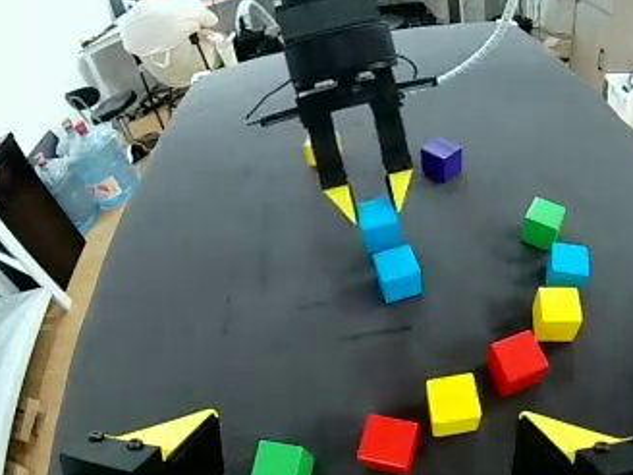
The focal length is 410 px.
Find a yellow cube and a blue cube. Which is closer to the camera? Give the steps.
Yellow cube: at (452, 394), depth ≈ 23.9 cm
Blue cube: at (396, 265), depth ≈ 31.0 cm
Comparison: 23.9 < 31.0
Closer to the camera: yellow cube
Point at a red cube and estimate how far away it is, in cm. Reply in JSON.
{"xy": [516, 358], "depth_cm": 24.7}
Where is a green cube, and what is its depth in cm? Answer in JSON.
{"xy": [280, 464], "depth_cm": 22.4}
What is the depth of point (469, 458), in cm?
23.8
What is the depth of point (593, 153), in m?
0.41
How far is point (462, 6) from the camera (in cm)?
237.7
